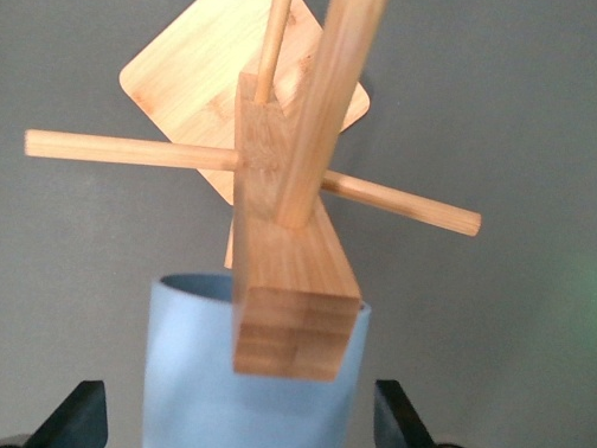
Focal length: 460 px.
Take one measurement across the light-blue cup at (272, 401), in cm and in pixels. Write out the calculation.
Physical size ≈ 6.8 cm
Edges: (145, 393), (349, 407)
Size in the image = √((349 - 145)² + (407 - 393)²) = 204 px
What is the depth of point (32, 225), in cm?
46.1
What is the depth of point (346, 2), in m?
0.076
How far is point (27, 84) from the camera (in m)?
0.401
